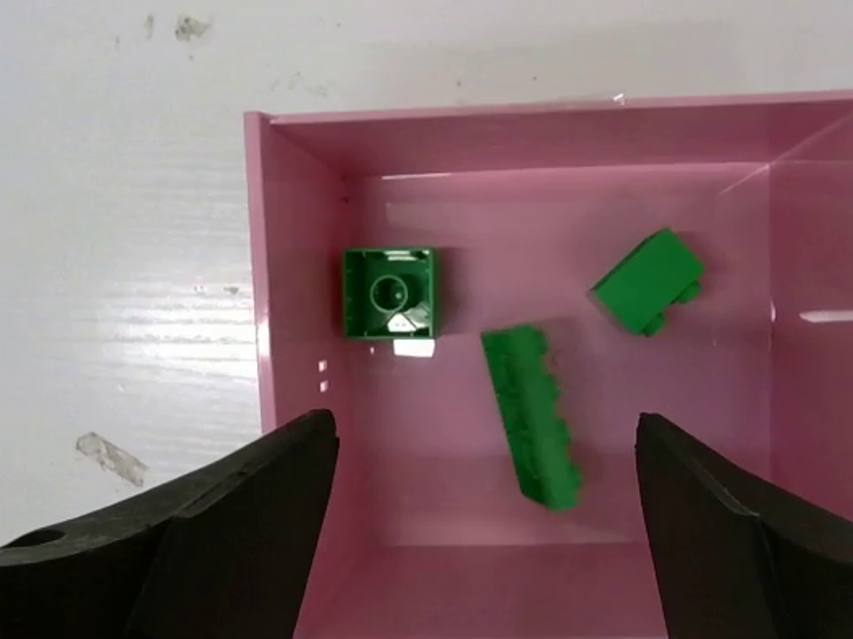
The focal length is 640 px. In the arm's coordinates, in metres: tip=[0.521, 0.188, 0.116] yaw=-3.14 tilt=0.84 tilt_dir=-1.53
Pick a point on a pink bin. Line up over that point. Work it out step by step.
Pink bin: pixel (470, 613)
Spot straight below the gripper: (501, 394)
Error right in the picture: about -0.007 m
Error up in the picture: about -0.065 m
Picture right, in the arm's axes = (cos(yaw), sin(yaw)) = (cos(-3.14), sin(-3.14)) = (-1.000, -0.002)
Picture up, in the arm's axes = (-sin(yaw), cos(yaw)) = (0.002, -1.000)
Move = error right * picture right + error up * picture up = -0.007 * (-1.000, -0.002) + (-0.065) * (0.002, -1.000) = (0.007, 0.065) m
New position = tip + move = (0.521, 0.188) + (0.007, 0.065) = (0.528, 0.253) m
Length of the move = sqrt(0.007^2 + 0.065^2) = 0.065 m
Lined up before moving (within 0.02 m)? 0.065 >= 0.02, so no
